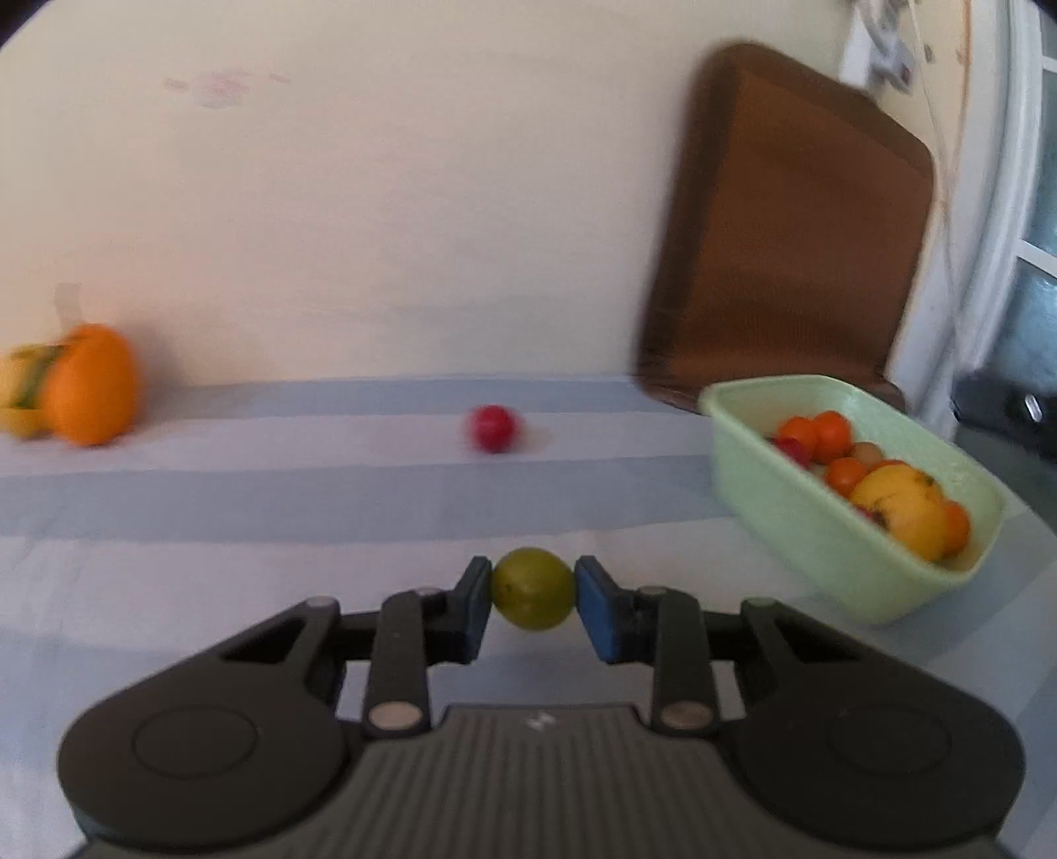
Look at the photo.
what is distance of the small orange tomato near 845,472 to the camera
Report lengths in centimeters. 23.7 centimeters.
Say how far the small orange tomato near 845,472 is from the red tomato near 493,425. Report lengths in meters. 0.201 meters.
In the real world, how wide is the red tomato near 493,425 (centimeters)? 2.8 centimeters.
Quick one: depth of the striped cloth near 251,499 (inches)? 8.4 inches.
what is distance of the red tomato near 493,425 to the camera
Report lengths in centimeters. 27.0 centimeters.
